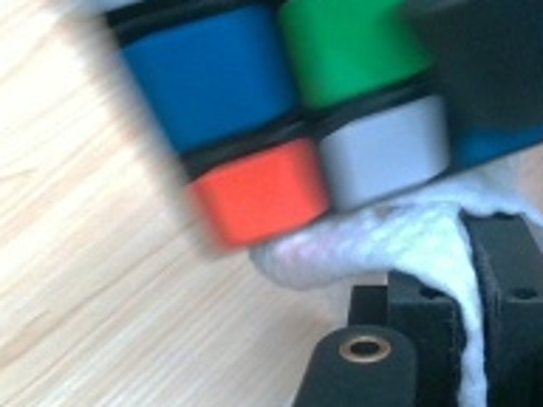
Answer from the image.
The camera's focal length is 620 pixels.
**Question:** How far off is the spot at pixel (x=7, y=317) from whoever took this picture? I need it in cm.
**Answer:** 20.3

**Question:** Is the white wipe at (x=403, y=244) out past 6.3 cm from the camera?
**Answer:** Yes.

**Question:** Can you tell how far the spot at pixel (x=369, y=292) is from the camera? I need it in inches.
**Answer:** 3.6

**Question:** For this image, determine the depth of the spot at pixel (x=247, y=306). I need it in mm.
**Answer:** 188

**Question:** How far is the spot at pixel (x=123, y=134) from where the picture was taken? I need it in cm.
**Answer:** 24.3

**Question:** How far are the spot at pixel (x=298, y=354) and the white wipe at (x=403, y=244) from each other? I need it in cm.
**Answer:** 9.7

